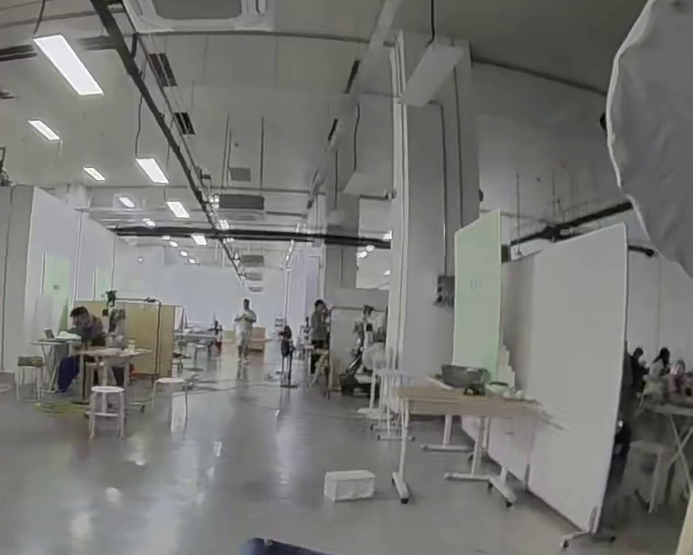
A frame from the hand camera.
Guess how far pixel (311,56) is from the lens.
Options: 3.24m | 6.42m
6.42m

Pixel (259,433) and pixel (233,396): which one is nearer to the camera?
Options: pixel (233,396) | pixel (259,433)
pixel (259,433)

From where the camera sits, does pixel (15,506) lie nearer than pixel (285,245)?
Options: Yes | No
Yes

How far away from the viewer does pixel (200,44) sit?
Options: 6.07m | 4.02m
6.07m

Work out how far pixel (504,186) is from the camera's viewpoint.
Options: 3.71m | 6.56m
6.56m

For the log: distance between pixel (259,433) and pixel (233,396)?
Options: 1.69m | 2.69m
1.69m

